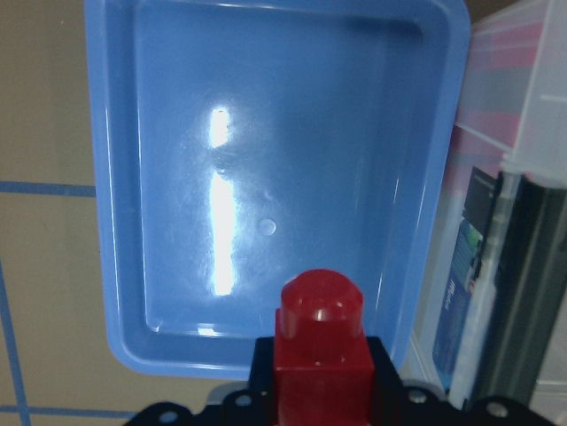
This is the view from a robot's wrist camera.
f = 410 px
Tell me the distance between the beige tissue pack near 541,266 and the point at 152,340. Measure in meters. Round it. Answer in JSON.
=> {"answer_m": null}
How much distance separates the camera from the tray near 267,132, in meters? Round it. Answer in JSON.
=> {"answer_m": 0.33}
Measure how far the point at 131,59 and the point at 325,223 are from each other. Measure in meters. Round it. Answer in JSON.
=> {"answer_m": 0.20}
I'd like the distance from the camera to the point at 112,184. Measure in meters. Round it. Answer in JSON.
=> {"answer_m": 0.31}
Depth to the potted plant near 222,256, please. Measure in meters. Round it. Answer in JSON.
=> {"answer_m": null}
